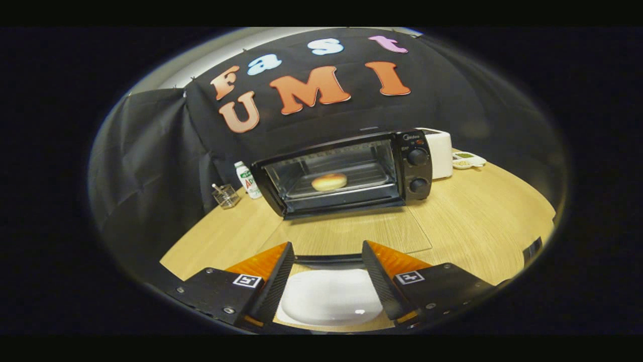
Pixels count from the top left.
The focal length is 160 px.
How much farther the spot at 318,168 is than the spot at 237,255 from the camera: 21.0 centimetres.
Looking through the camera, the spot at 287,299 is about 17.8 centimetres away.
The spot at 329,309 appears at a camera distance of 15.3 centimetres.
